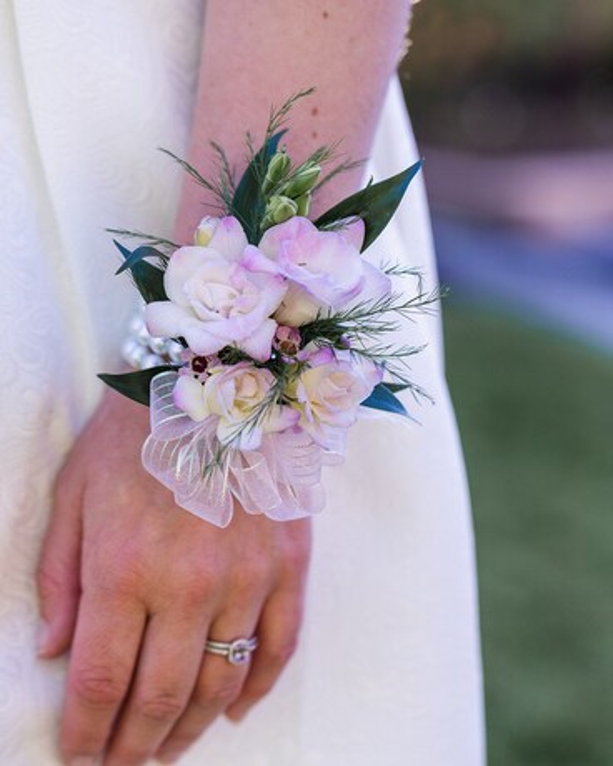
Distance (the pearl bracelet at (149, 347), point (50, 465)) - 61 millimeters
the white flower at (217, 297) z distance from camera - 657 millimeters
depth of the white sheer ribbon - 687 millimeters
depth of the pearl bracelet - 748 millimeters
the diamond ring depth - 751 millimeters
